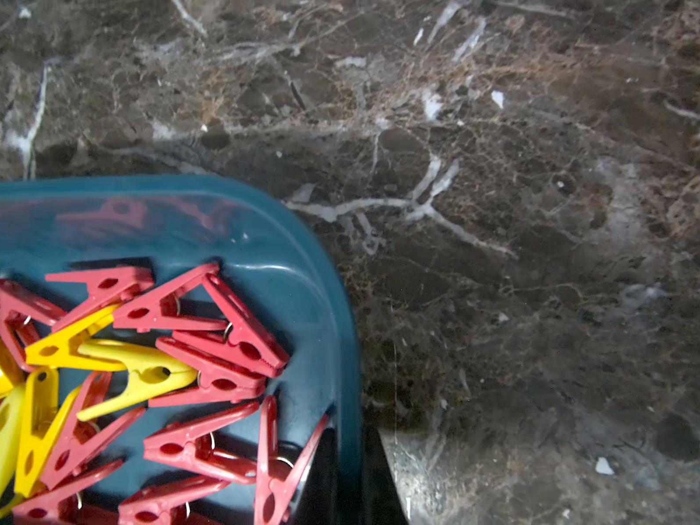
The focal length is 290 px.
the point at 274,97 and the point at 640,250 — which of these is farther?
the point at 274,97

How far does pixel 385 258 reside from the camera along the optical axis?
14.3 centimetres

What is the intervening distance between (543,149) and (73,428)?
0.253 metres

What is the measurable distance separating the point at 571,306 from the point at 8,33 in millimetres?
354

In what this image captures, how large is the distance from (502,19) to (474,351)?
0.150 m

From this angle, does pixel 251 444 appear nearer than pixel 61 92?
Yes

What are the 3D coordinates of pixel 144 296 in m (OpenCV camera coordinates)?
(-0.099, 0.015, 0.140)

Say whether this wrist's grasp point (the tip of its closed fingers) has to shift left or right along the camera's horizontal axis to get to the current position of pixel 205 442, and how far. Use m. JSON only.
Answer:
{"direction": "left", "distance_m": 0.068}

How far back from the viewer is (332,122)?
15.3 centimetres

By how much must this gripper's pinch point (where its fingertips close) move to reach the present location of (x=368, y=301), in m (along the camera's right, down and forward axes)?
(0.009, -0.035, 0.048)

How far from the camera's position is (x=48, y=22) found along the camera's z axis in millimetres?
184

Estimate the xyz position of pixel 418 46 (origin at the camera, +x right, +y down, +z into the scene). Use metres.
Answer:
(0.035, -0.102, 0.151)

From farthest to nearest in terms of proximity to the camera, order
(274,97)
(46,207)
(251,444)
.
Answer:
1. (274,97)
2. (251,444)
3. (46,207)

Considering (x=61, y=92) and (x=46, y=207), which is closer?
(x=46, y=207)

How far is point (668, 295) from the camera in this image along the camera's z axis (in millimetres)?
126

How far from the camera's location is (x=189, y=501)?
0.444 ft

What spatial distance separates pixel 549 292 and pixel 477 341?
0.037m

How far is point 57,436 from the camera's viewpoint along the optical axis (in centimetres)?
13.8

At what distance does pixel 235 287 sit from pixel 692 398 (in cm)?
20.3

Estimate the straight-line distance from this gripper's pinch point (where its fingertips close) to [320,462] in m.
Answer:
0.021

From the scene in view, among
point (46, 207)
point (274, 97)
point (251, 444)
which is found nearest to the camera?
point (46, 207)

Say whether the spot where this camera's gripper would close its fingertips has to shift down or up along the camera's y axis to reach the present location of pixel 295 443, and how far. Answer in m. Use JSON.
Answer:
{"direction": "down", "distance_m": 0.026}

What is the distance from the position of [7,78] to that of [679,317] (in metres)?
0.380

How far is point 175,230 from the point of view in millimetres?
130

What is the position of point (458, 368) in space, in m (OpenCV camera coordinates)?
(0.049, 0.045, 0.134)

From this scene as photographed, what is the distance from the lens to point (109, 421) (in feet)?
0.471

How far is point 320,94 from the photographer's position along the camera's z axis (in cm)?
15.6
